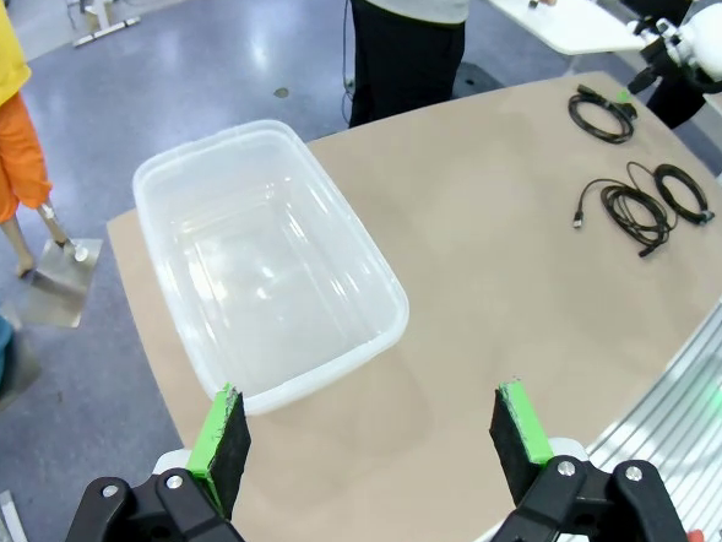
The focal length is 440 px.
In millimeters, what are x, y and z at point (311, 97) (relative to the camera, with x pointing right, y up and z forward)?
(-249, 876, 2127)

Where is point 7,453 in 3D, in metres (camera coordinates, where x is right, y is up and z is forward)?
(-1.215, -0.610, 1.081)

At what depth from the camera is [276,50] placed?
7.693 ft

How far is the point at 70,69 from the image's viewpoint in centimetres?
221.2

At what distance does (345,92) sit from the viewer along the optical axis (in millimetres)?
2163

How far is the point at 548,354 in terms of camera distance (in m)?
0.540

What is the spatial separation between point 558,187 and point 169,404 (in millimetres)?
677

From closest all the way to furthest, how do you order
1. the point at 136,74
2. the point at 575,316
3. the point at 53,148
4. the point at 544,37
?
the point at 575,316 < the point at 544,37 < the point at 53,148 < the point at 136,74

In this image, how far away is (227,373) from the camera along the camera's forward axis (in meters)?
0.470

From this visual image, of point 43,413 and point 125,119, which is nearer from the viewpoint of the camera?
point 43,413

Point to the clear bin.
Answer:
(262, 250)

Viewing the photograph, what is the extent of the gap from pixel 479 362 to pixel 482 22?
115.61 inches

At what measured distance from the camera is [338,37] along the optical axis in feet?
8.098

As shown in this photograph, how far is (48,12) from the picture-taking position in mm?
2364

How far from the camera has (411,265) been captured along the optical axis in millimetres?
589

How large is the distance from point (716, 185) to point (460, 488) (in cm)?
93.5

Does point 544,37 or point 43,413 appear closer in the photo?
point 544,37

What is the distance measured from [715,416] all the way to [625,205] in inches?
18.77
